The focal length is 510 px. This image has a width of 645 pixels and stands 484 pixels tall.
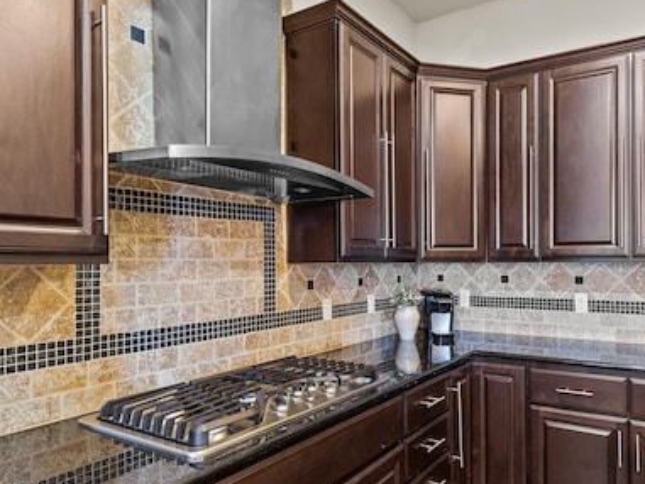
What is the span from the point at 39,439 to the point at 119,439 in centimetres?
22

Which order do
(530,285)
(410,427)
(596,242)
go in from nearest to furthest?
(410,427) < (596,242) < (530,285)

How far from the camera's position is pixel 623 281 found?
273 cm

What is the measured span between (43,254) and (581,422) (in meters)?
2.32

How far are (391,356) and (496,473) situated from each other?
2.78 feet

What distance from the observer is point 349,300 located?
9.18ft

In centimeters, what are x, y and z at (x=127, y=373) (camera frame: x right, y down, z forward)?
(-64, 44, 177)

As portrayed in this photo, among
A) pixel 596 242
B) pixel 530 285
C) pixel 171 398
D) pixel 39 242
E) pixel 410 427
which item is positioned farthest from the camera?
pixel 530 285

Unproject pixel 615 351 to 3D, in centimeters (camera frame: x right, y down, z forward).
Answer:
(153, 57, 247)

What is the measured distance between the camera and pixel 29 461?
1.30 m

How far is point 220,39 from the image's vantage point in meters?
1.74

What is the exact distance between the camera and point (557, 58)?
2.67 m

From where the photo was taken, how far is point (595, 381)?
7.42ft

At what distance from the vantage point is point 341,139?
88.9 inches

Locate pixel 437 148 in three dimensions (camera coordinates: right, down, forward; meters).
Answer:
(0.68, -0.54, 2.90)

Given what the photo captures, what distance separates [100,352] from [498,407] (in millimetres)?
1887

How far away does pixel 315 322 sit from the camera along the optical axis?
256 cm

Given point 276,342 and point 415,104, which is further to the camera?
point 415,104

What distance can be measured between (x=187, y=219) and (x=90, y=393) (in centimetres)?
68

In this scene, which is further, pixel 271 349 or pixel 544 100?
pixel 544 100

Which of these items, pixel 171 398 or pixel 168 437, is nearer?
pixel 168 437

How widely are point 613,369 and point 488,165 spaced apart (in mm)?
1328

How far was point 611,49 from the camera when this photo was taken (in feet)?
8.22
